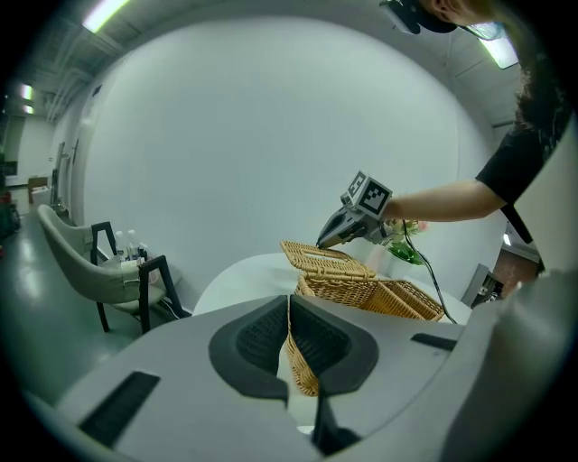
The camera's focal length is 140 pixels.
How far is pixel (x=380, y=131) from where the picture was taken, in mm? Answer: Depth: 484 mm.
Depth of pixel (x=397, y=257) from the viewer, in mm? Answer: Pixel (x=397, y=257) sits about 505 mm away.
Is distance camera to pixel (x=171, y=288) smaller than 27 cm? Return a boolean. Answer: False
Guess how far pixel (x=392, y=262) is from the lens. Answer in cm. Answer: Looks like 52.8 cm.
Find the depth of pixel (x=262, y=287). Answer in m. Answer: That's 0.272 m.
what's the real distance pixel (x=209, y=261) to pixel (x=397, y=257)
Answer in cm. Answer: I get 88.4 cm.
